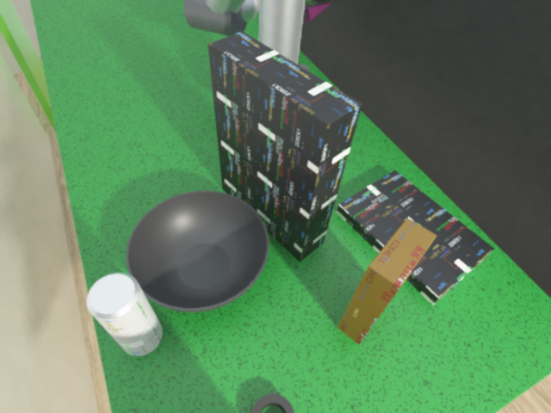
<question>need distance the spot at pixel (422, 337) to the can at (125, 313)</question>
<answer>around 38.8 cm</answer>
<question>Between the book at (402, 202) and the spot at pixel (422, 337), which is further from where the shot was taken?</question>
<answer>the book at (402, 202)</answer>
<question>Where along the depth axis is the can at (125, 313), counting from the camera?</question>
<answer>around 37.0 cm</answer>
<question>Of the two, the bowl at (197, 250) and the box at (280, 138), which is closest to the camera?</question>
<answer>the box</answer>
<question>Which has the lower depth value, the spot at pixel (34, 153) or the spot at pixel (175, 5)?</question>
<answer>the spot at pixel (175, 5)</answer>
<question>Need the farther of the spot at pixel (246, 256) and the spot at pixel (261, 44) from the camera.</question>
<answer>the spot at pixel (246, 256)</answer>
